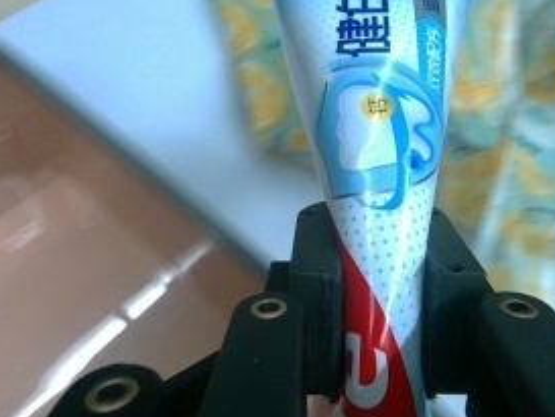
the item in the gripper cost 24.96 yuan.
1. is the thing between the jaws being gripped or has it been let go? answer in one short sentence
it's being gripped between the two black jaws.
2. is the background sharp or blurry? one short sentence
the background is blurry.
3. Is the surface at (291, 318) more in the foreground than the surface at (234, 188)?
yes
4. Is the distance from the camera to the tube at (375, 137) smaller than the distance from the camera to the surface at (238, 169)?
yes
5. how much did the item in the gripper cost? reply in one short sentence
it cost 24.96 yuan.
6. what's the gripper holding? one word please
toothpaste
